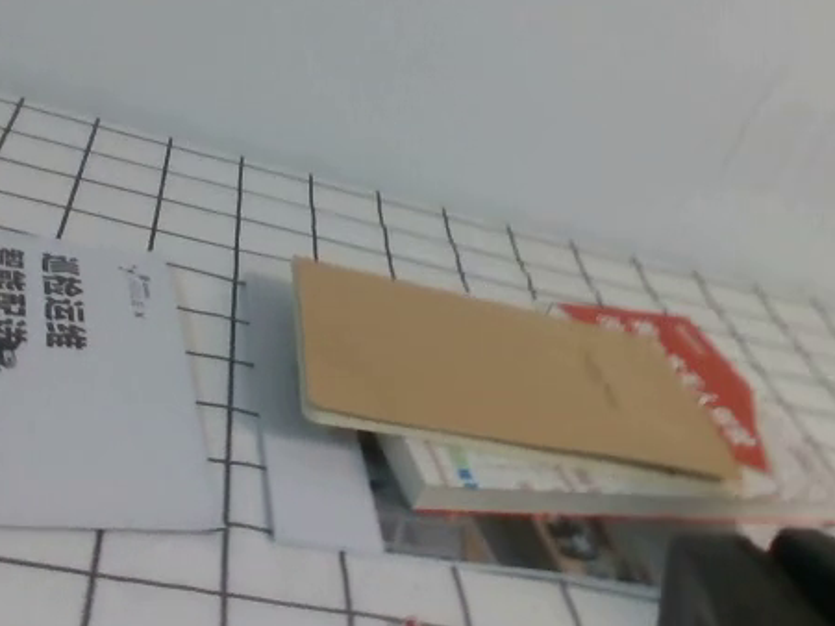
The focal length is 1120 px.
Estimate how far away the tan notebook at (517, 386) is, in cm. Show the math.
Real size ≈ 21.6 cm
Edge pixels: (301, 338), (716, 431)
Size in the image = √((716 − 301)² + (431 − 338)²) = 425 px
Distance = focal length × real size ÷ size in the image = 1120 × 21.6 ÷ 425 = 56.9 cm
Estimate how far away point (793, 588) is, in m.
0.098
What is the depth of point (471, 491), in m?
0.487
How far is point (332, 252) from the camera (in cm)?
68.7
